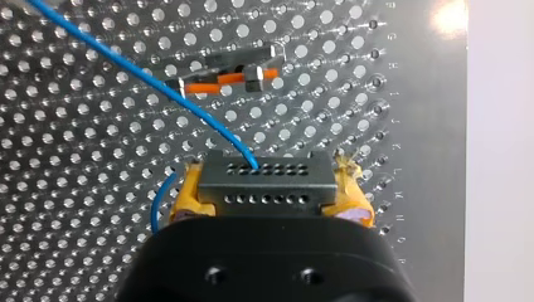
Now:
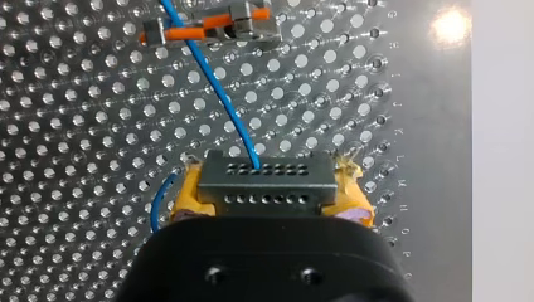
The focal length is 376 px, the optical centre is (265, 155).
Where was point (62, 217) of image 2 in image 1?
[74, 223]
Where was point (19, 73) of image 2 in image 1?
[33, 88]
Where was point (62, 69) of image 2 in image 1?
[75, 85]
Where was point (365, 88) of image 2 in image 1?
[365, 105]
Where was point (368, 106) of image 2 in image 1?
[367, 122]
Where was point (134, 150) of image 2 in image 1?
[143, 161]
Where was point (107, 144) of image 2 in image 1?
[118, 155]
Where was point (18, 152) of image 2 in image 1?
[32, 162]
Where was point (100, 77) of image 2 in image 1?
[111, 92]
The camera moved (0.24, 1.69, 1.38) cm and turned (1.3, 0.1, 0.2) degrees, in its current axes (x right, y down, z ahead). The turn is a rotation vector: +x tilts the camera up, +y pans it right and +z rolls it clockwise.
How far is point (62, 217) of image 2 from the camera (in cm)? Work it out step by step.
In image 1: (74, 223)
Lens distortion: small
With the camera's turn undone = (74, 223) rotated by (-1.3, -0.1, -0.2) degrees = (73, 233)
Parallax in y = 233 - 217 = 16 px
Pixels from centre = 233 - 155 = 78 px
Depth = (focal length * move down - pixels from centre * move ahead) / parallax = (376 * 1.69 - 78 * 1.38) / 16 = (635.44 - 107.64) / 16 = 527.8 / 16 = 33.0 cm
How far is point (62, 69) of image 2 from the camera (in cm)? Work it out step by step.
In image 1: (75, 85)
Lens distortion: small
With the camera's turn undone = (75, 85) rotated by (-1.3, -0.1, -0.2) degrees = (75, 94)
Parallax in y = 94 - 69 = 25 px
Pixels from centre = 94 - 155 = -61 px
Depth = (focal length * move down - pixels from centre * move ahead) / parallax = (376 * 1.69 - (-61) * 1.38) / 25 = (635.44 - (-84.18)) / 25 = 719.62 / 25 = 28.8 cm
